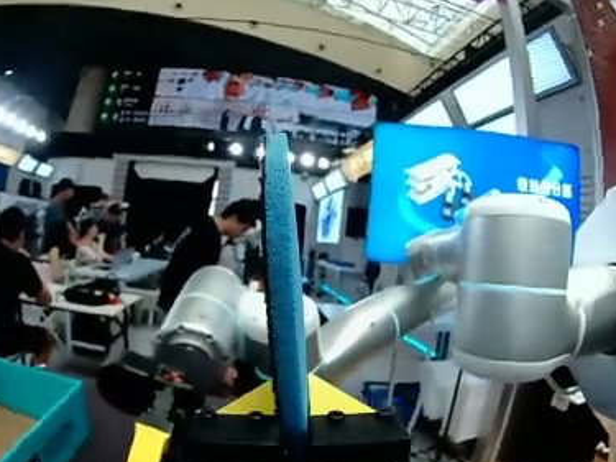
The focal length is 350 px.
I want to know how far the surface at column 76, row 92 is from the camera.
About 4.890 m.
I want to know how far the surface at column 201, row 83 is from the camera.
About 5.427 m.
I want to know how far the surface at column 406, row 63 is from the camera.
About 5.484 m.
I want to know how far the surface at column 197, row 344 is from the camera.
About 0.352 m.
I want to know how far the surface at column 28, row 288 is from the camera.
About 1.485 m.
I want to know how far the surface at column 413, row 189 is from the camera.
About 1.491 m.
